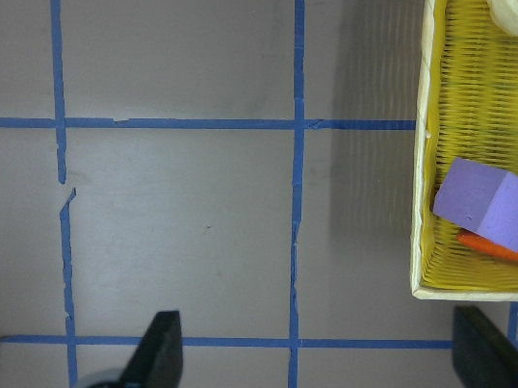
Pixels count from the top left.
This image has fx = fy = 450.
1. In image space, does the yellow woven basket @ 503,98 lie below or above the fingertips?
above
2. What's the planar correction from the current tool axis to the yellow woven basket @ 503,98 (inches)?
8 in right / 3 in up
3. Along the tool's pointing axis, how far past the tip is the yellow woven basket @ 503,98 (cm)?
30 cm
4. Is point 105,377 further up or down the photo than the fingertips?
down
